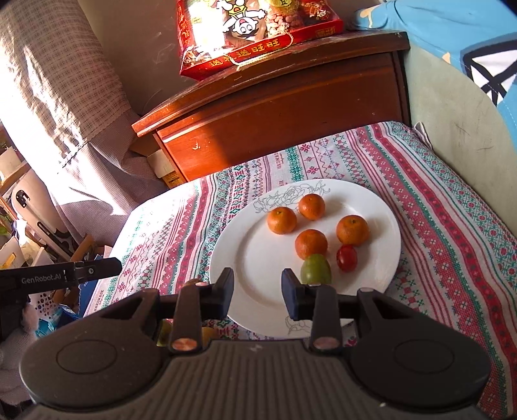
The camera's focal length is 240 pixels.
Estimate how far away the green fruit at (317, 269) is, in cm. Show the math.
Real span ~ 2.6 cm
Edge pixels: (300, 270), (330, 269)
Span in pixels = sqrt((330 - 300)**2 + (270 - 269)**2) = 30 px
Depth = focal length * real span / span in pixels = 240 * 2.6 / 30 = 20.8 cm
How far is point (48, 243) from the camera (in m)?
0.62
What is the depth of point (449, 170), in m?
0.23
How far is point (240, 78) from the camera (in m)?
0.32
